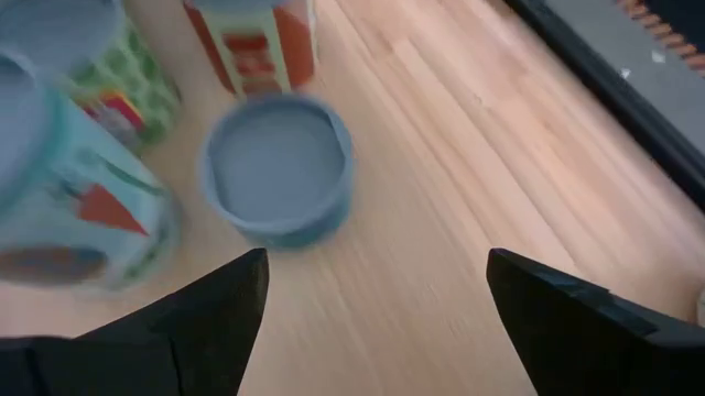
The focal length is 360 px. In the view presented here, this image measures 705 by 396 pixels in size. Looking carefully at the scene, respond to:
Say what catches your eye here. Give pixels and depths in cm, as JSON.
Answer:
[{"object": "short blue-grey-topped can", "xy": [279, 165], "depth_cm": 14.8}]

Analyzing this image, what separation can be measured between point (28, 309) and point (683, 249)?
46.1 centimetres

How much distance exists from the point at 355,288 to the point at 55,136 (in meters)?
0.12

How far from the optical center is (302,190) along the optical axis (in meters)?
0.14

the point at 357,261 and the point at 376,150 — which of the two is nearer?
the point at 357,261

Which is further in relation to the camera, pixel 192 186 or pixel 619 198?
pixel 619 198

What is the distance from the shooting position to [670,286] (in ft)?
0.98

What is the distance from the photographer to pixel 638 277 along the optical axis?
0.30 metres

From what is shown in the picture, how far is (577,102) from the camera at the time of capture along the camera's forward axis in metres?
0.37

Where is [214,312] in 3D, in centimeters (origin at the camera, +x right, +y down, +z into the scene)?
(-2.7, 2.2, 7.1)

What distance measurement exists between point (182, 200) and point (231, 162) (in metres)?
0.04

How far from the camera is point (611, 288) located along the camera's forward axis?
299mm

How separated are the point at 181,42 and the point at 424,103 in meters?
0.24

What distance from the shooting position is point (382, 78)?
38.8 centimetres

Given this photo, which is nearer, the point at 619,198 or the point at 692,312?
the point at 692,312

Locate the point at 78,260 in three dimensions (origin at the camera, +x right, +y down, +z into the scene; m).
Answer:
(-0.092, 0.020, 0.120)

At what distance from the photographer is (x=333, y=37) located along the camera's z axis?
41.3 centimetres

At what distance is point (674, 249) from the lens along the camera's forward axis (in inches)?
12.30
